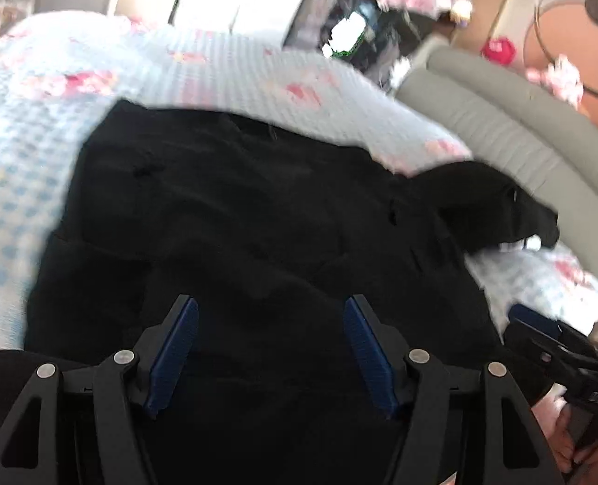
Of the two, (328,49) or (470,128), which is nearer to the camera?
(470,128)

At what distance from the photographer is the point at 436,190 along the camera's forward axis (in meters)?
0.471

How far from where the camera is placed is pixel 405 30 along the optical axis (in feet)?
5.289

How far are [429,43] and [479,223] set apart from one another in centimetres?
138.0

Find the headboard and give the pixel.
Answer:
[521, 122]

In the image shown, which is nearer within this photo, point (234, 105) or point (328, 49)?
point (234, 105)

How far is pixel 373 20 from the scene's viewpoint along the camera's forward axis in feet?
5.247

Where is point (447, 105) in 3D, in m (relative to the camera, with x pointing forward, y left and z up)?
(1.088, -0.705, 0.616)

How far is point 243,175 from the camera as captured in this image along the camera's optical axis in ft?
1.078

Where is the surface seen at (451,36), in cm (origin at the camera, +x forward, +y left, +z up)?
(114.0, -91.0, 113.6)

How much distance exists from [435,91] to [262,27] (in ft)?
4.092

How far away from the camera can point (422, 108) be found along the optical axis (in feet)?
3.942

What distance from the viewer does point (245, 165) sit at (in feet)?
1.124

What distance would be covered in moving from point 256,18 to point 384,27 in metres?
0.953

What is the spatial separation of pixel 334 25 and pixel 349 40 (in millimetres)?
159

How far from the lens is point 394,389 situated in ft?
0.222

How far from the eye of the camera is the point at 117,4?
128.4cm

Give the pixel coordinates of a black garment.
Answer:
(257,215)

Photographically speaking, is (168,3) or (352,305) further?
(168,3)
